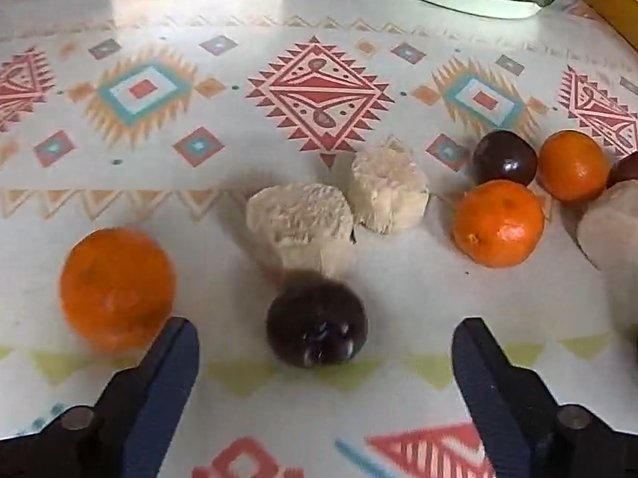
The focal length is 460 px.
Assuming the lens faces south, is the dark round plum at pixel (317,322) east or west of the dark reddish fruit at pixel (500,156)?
east
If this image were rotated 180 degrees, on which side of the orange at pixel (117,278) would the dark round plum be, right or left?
left
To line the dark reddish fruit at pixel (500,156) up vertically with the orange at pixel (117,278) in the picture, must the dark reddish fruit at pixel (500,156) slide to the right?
no
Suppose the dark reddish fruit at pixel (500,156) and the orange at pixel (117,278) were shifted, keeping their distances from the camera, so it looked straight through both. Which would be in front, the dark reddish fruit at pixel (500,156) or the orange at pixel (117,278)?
the orange
